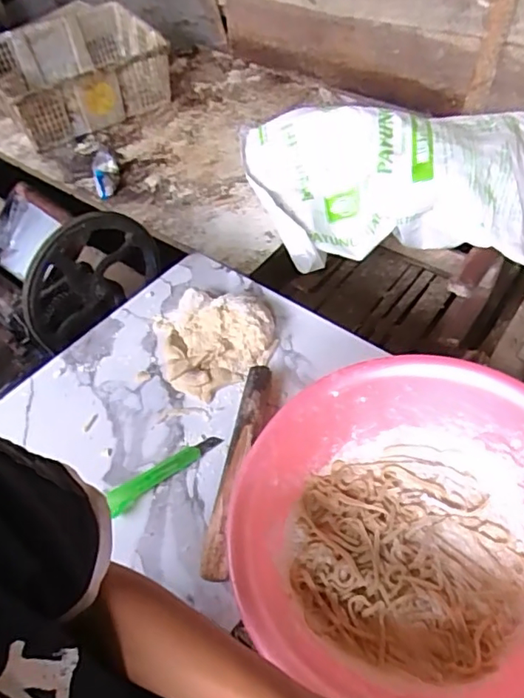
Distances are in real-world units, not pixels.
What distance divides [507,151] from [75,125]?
1075 millimetres

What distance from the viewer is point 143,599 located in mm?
401

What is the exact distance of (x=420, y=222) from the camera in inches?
47.67

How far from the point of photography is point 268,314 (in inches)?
34.17

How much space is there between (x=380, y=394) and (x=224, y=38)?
1570 mm

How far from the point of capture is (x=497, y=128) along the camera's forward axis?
1292 millimetres

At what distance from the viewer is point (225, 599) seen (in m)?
0.614

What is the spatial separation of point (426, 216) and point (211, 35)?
1.088 metres

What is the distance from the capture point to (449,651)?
21.67 inches

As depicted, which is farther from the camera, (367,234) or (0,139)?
(0,139)

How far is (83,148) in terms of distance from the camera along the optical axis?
158.6cm

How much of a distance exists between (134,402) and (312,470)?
291 millimetres

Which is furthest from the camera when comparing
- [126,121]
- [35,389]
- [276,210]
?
[126,121]

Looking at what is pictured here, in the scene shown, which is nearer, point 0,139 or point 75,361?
point 75,361

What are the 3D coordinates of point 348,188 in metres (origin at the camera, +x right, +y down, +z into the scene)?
(0.194, -0.344, 1.243)

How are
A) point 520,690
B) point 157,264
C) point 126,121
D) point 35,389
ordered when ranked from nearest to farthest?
1. point 520,690
2. point 35,389
3. point 157,264
4. point 126,121

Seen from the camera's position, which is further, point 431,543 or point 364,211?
point 364,211

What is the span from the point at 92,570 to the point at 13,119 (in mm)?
1529

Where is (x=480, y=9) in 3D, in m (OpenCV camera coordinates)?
(0.552, -0.838, 1.437)

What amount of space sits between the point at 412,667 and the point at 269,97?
154.7 cm

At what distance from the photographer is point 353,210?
126.6 cm

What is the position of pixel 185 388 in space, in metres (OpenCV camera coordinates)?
(-0.106, 0.061, 0.807)

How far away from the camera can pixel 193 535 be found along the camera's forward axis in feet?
2.189
